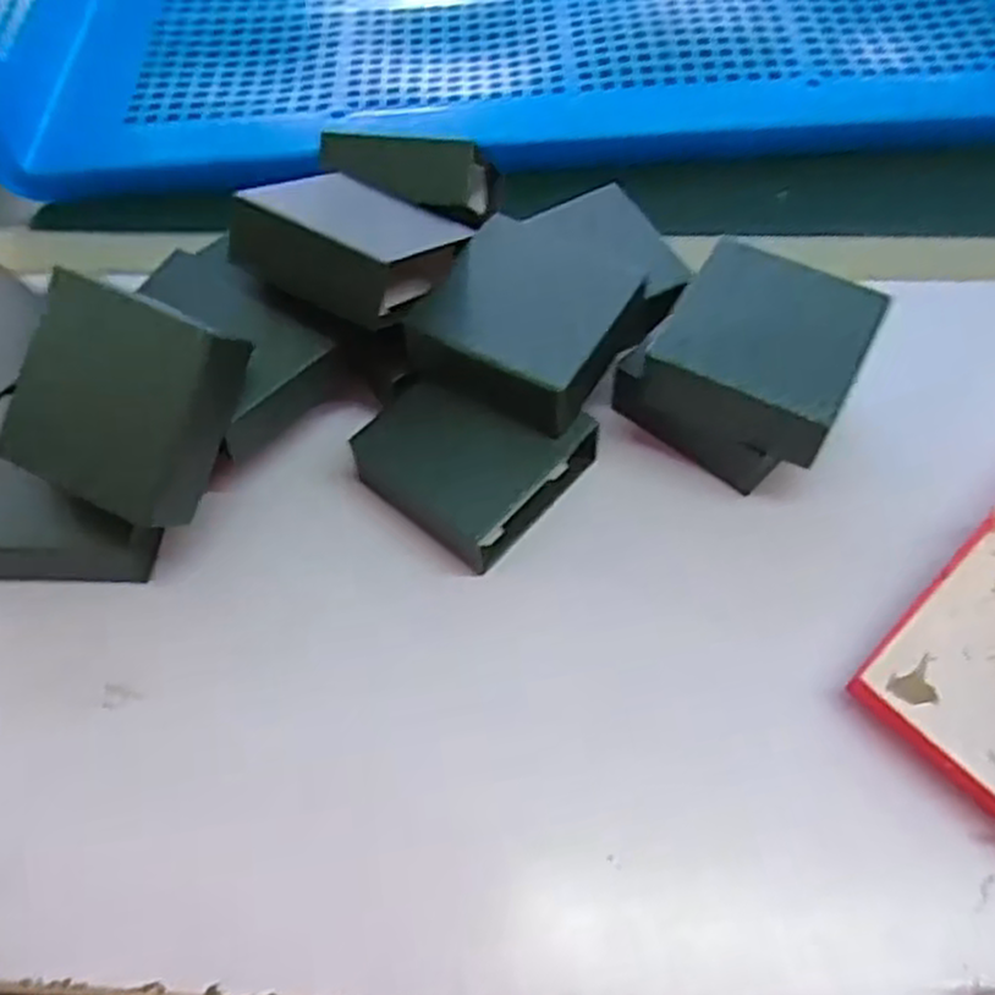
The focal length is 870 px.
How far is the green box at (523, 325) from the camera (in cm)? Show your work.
Opposite edges: (411, 309), (590, 394)
Physical size ≈ 10.1 cm
Size in pixels = √((590 - 411)² + (394 - 309)²) = 198 px
Distance from the camera = focal length · physical size / size in pixels = 870 · 10.1 / 198 = 44.4 cm
